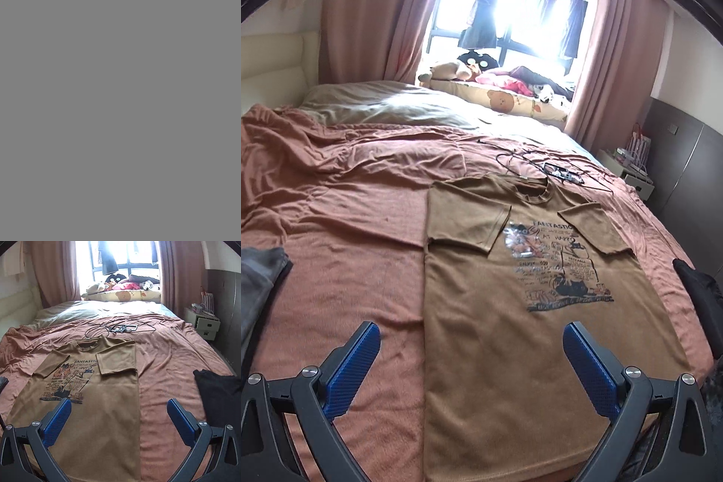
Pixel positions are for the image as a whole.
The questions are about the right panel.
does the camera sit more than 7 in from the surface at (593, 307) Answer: Yes.
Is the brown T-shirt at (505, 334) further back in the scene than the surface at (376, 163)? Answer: No.
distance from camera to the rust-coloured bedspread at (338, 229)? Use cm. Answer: About 37.9 cm from the camera.
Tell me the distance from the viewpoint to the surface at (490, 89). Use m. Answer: I'd estimate 1.359 m.
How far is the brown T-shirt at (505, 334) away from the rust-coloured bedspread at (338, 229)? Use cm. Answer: The distance is about 35.3 cm.
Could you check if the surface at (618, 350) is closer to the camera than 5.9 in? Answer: No.
